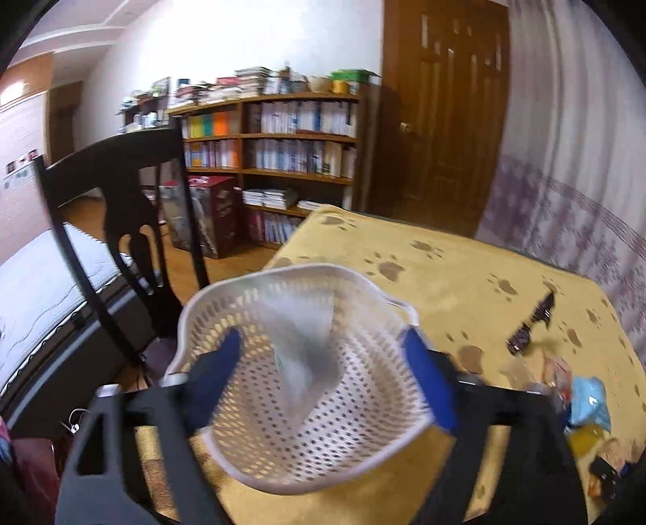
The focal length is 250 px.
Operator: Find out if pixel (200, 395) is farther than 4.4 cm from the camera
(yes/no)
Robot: yes
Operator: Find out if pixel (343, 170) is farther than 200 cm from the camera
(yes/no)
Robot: no
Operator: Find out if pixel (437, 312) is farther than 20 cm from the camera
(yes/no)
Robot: yes
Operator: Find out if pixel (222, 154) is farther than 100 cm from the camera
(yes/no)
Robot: yes
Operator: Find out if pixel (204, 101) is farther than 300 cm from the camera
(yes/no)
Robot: no
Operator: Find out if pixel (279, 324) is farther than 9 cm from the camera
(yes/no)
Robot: yes
